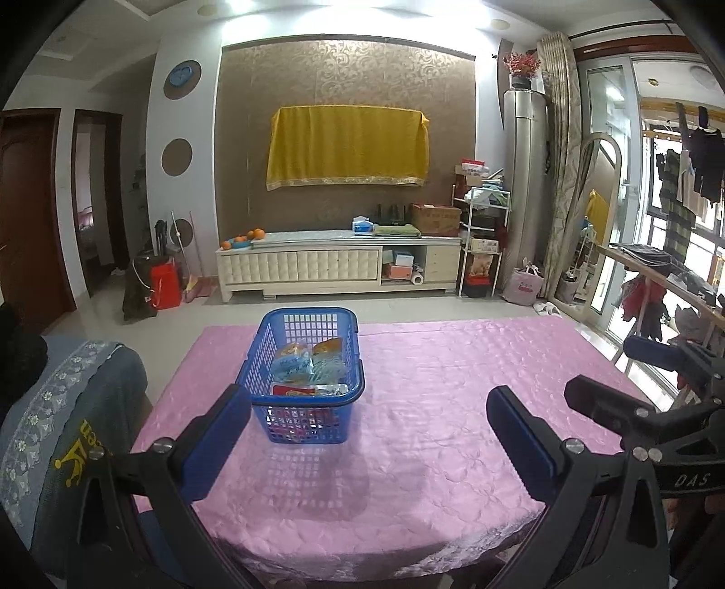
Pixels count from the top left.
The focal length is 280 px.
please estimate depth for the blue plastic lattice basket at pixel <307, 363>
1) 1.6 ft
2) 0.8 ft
1
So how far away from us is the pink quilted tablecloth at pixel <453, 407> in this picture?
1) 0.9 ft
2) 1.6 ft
2
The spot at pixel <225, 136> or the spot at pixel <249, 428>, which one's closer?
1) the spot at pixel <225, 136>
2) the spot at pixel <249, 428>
2
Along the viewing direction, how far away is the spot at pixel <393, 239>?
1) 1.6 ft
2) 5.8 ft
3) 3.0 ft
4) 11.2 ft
2
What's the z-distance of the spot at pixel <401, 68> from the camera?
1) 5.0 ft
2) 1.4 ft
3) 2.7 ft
1
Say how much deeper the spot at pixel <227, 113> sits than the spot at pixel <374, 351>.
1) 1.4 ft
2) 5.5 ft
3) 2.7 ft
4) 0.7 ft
3
